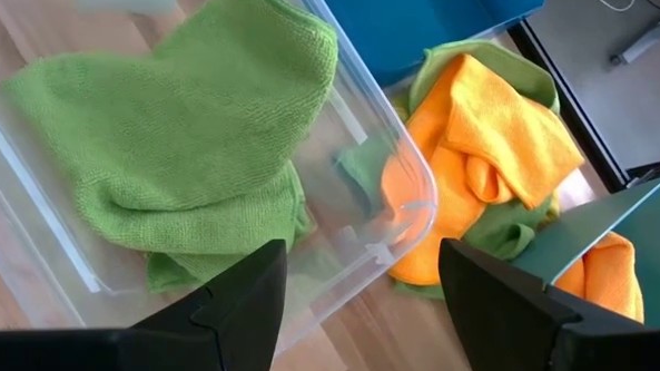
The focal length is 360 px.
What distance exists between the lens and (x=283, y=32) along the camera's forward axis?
18.1cm

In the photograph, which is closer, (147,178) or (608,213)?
(147,178)

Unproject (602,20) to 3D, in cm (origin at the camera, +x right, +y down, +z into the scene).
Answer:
(161.4, -97.5, 212.7)

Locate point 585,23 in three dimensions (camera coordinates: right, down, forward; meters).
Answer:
(1.475, -0.930, 2.071)

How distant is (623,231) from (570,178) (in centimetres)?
8.3

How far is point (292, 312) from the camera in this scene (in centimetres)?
17.2

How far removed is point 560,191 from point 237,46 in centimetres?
42.3

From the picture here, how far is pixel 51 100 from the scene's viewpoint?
21.2 cm

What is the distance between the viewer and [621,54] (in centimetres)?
204.8

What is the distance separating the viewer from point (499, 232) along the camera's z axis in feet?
1.172

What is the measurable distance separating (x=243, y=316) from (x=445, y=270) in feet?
0.192

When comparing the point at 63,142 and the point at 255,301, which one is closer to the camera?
the point at 255,301

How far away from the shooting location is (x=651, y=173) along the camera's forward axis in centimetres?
47.4

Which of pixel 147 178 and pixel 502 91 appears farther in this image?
pixel 502 91

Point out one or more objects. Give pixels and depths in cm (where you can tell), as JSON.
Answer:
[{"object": "clear bin", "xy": [405, 181]}, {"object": "green towel", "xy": [184, 125], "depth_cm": 21.3}]

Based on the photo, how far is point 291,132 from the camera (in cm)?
20.5

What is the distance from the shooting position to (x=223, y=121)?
0.682 feet
